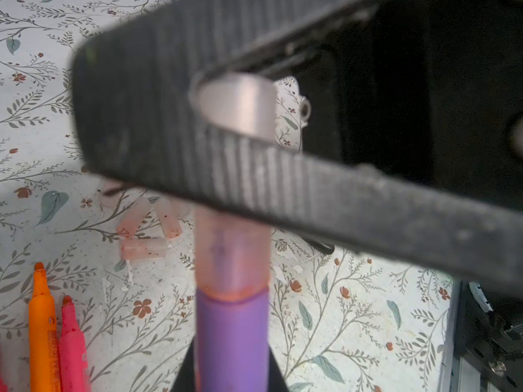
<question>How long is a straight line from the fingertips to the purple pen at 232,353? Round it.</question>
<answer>5 cm.</answer>
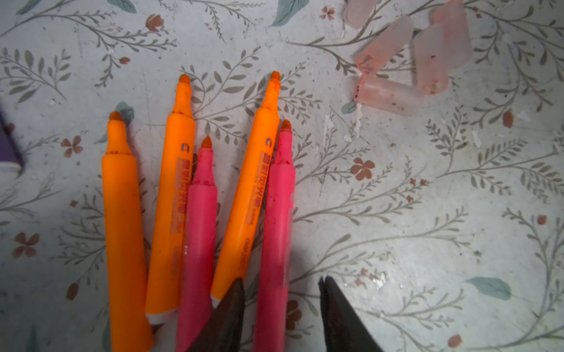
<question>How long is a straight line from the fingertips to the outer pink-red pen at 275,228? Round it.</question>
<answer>3 cm.</answer>
